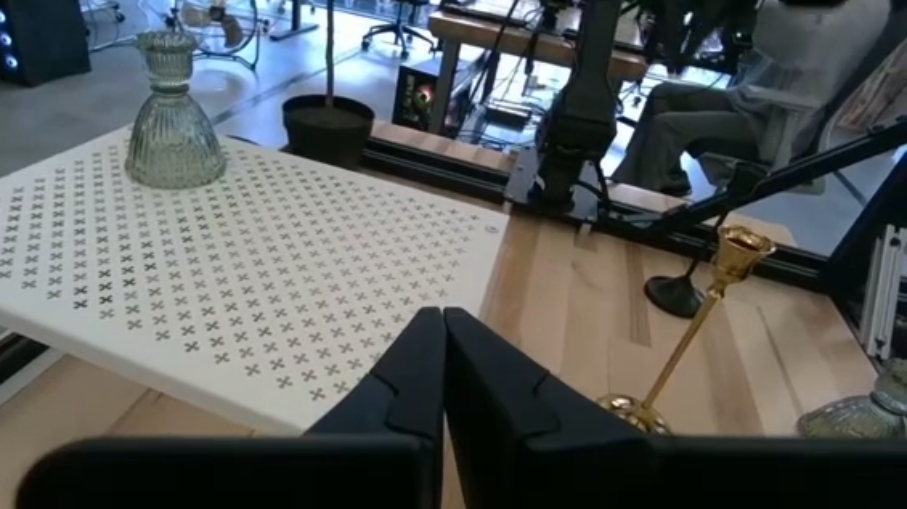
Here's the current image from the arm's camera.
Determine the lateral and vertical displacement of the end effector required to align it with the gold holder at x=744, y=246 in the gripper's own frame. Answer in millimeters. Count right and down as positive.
(+209, +57)
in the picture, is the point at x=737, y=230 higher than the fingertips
yes
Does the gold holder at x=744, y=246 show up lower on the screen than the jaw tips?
no
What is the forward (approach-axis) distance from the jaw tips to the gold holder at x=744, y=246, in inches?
8.3
